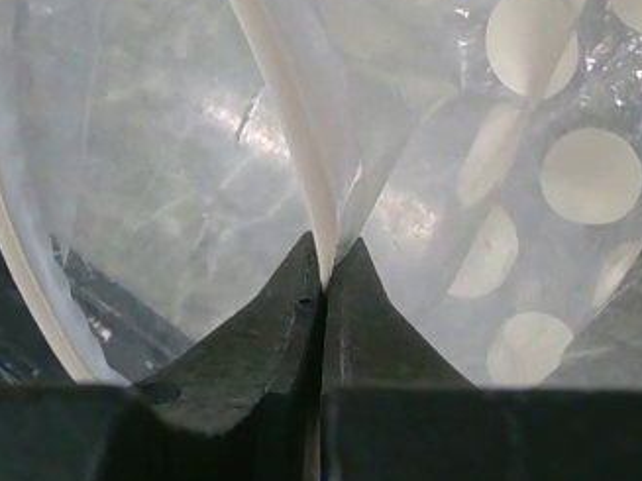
Q1. What depth would a depth sensor at the camera report for point (x=152, y=236)? Tell me briefly.
A1. Depth: 0.429 meters.

Q2. Find the depth of point (x=110, y=293). Tell me briefly.
A2. Depth: 0.446 meters.

Q3. Depth of point (x=191, y=240) from the viewer? Tell me briefly.
A3. Close to 0.418 meters.

Q4. Distance of point (x=321, y=352) relative to point (x=152, y=236)? Tell me briefly.
A4. Close to 0.343 meters.

Q5. Can you estimate how far point (x=197, y=2) is from point (x=248, y=156)? Tell me briefly.
A5. I'd say 0.086 meters.

Q6. Tell me the distance from the viewpoint to point (x=250, y=179). Tell me briefly.
A6. Estimated at 0.397 meters.

Q7. What depth would a depth sensor at the camera report for point (x=248, y=156)? Tell me briefly.
A7. Looks like 0.396 meters.

Q8. What is the Euclidean distance between point (x=250, y=179) and point (x=191, y=240)? Tell me briefly.
A8. Somewhere around 0.050 meters.

